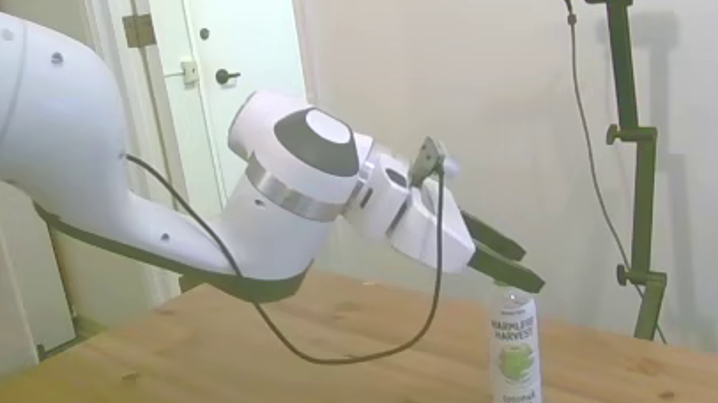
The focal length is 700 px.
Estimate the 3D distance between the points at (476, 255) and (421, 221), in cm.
8.6
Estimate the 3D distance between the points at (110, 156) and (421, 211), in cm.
28.2
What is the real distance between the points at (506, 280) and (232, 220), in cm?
28.6
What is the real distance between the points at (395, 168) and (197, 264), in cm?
21.4
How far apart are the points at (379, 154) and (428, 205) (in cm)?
7.4
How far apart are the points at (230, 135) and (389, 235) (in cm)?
18.5
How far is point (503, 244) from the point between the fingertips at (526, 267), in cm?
4.2
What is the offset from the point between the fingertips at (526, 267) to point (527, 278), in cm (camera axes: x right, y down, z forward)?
-0.9, 0.5, -4.4
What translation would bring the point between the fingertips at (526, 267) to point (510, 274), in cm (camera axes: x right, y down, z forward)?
-2.8, 0.1, -4.9
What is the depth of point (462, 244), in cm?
64.7
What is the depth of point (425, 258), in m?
0.651
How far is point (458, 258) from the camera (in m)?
0.650
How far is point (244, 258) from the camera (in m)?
0.617
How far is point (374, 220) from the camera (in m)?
0.655
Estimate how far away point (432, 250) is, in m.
0.648
